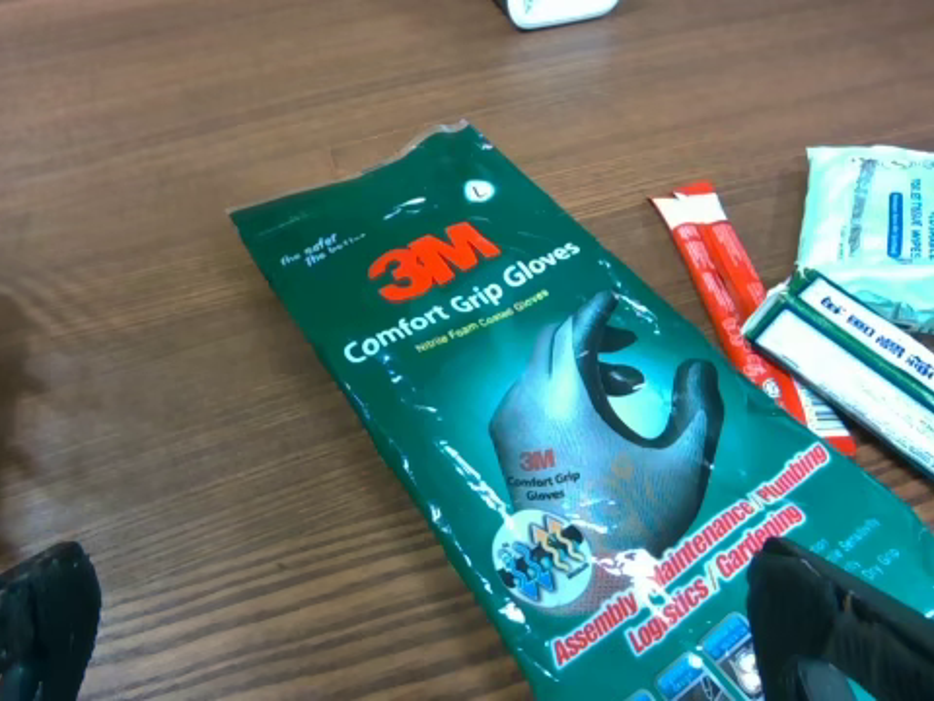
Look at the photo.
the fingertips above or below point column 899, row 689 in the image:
above
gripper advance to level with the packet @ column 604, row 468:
10.6 cm
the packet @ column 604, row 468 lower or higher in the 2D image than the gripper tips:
higher
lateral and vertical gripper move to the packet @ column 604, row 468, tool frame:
right by 6.1 cm, down by 5.9 cm
